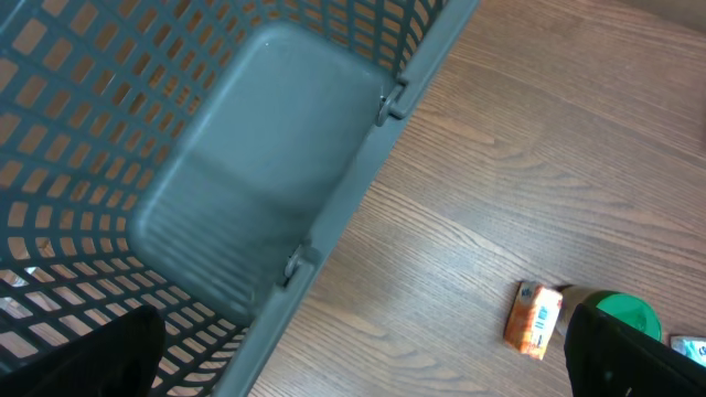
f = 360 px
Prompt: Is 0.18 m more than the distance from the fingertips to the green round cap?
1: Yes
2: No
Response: 2

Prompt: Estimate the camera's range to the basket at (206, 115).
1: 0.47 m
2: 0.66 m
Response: 1

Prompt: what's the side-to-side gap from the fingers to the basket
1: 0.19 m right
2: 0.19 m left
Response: 2

